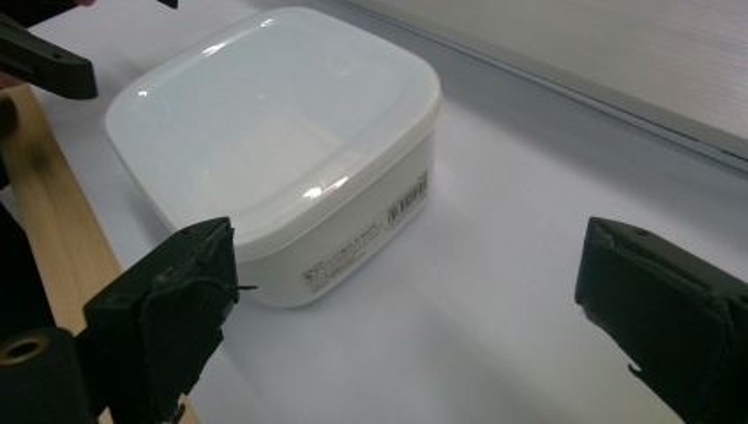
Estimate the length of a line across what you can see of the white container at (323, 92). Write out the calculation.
True span: about 12.8 cm
Edge pixels: (210, 39), (380, 245)
Apparent span = sqrt((380 - 210)^2 + (245 - 39)^2) = 267 px
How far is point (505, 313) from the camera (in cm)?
15.5
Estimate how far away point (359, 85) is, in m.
0.156
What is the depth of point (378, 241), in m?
0.169
